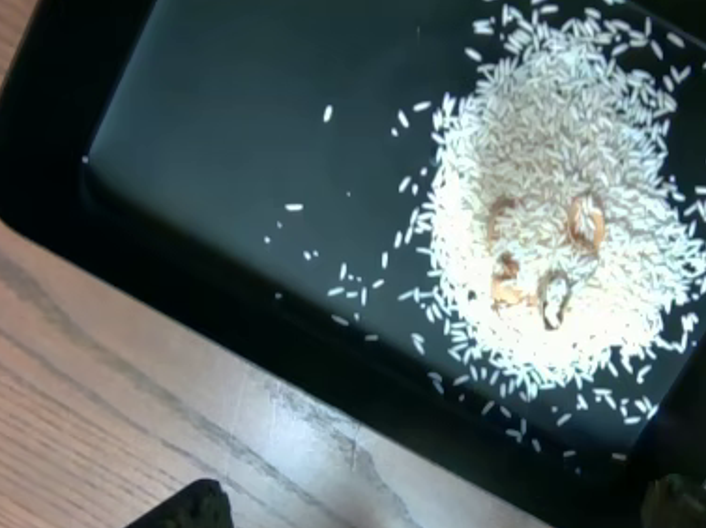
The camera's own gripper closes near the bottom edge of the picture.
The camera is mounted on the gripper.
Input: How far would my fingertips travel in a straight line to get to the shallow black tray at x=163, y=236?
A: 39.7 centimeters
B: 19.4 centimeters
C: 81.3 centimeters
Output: B
